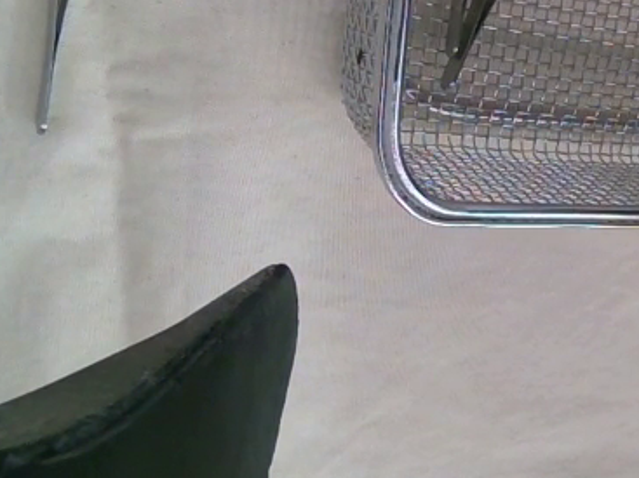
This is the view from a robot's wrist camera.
Guess how far the point at 79,199 is from the lens.
(1) 5.6 centimeters (2) 24.8 centimeters (3) 2.7 centimeters (4) 11.8 centimeters
=> 2
Please estimate how far the point at 284,18 lies from the point at 497,299.
(1) 22.3 centimeters (2) 13.8 centimeters (3) 8.5 centimeters (4) 5.2 centimeters
=> 2
Is the point at 497,299 less than 58 centimeters out from the lens?
(1) No (2) Yes
=> 2
depth of the point at 417,86
(1) 12.3 centimeters (2) 109.8 centimeters (3) 25.6 centimeters (4) 53.0 centimeters
=> 3
